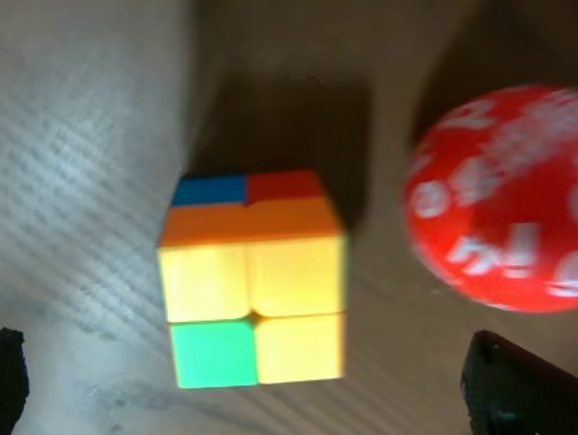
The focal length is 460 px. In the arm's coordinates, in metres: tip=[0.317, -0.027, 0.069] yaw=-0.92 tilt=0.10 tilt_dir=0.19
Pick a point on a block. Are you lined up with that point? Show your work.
Block: at (213, 346)
Spot straight below the gripper: (228, 278)
Error right in the image ≈ -0.004 m
Error up in the image ≈ -0.022 m
Image right, in the arm's axes = (cos(yaw), sin(yaw)) = (cos(-0.92), sin(-0.92)) = (0.606, -0.796)
Image up, in the arm's axes = (-sin(yaw), cos(yaw)) = (0.796, 0.606)
Move = error right × image right + error up × image up = -0.004 × (0.606, -0.796) + (-0.022) × (0.796, 0.606) = (-0.020, -0.010) m
Target = tip + move = (0.317, -0.027) + (-0.020, -0.010) = (0.297, -0.037) m
Length of the move = √((-0.020)² + (-0.010)²) = 0.022 m
Lined up (within 0.02 m)? 0.022 ≥ 0.02, so no
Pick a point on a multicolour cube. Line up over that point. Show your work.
Multicolour cube: at (254, 237)
Spot straight below the gripper: (228, 278)
Error right in the image ≈ 0.007 m
Error up in the image ≈ 0.012 m
Image right, in the arm's axes = (cos(yaw), sin(yaw)) = (cos(-0.92), sin(-0.92)) = (0.606, -0.796)
Image up, in the arm's axes = (-sin(yaw), cos(yaw)) = (0.796, 0.606)
Move = error right × image right + error up × image up = 0.007 × (0.606, -0.796) + 0.012 × (0.796, 0.606) = (0.014, 0.002) m
Target = tip + move = (0.317, -0.027) + (0.014, 0.002) = (0.331, -0.025) m
Length of the move = √(0.014² + 0.002²) = 0.014 m
Already lined up (within 0.02 m)? 0.014 < 0.02, so yes
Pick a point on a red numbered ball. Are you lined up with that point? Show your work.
Red numbered ball: at (533, 195)
Spot straight below the gripper: (228, 278)
Error right in the image ≈ 0.072 m
Error up in the image ≈ 0.028 m
Image right, in the arm's axes = (cos(yaw), sin(yaw)) = (cos(-0.92), sin(-0.92)) = (0.606, -0.796)
Image up, in the arm's axes = (-sin(yaw), cos(yaw)) = (0.796, 0.606)
Move = error right × image right + error up × image up = 0.072 × (0.606, -0.796) + 0.028 × (0.796, 0.606) = (0.066, -0.040) m
Target = tip + move = (0.317, -0.027) + (0.066, -0.040) = (0.383, -0.067) m
Length of the move = √(0.066² + (-0.040)²) = 0.077 m
Lined up (within 0.02 m)? 0.077 ≥ 0.02, so no
